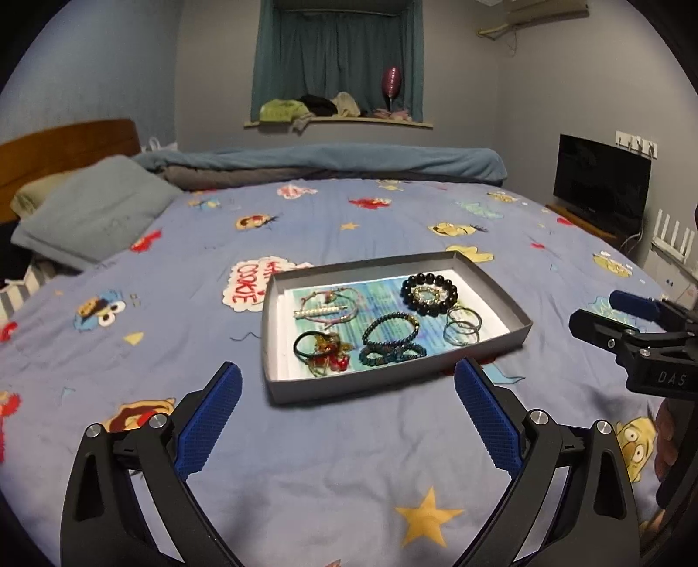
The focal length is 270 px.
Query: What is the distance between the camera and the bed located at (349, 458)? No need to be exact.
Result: 0.18 m
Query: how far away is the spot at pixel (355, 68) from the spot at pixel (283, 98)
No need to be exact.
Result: 0.84 m
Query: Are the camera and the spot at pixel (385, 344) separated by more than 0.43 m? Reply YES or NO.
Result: NO
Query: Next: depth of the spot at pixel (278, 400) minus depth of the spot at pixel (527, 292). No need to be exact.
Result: -0.14 m
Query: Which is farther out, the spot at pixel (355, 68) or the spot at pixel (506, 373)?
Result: the spot at pixel (355, 68)
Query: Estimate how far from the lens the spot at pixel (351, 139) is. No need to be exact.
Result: 2.05 m
